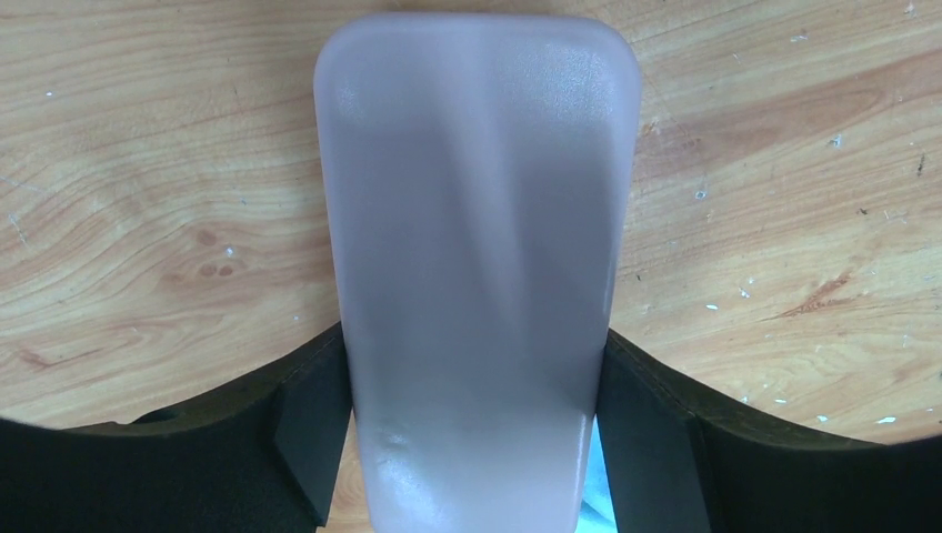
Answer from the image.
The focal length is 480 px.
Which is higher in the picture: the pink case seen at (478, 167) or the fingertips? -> The pink case seen at (478, 167) is higher in the picture.
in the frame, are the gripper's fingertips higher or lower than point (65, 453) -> The gripper's fingertips are higher in the frame.
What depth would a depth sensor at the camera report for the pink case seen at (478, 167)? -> I'd say 10.1 cm.
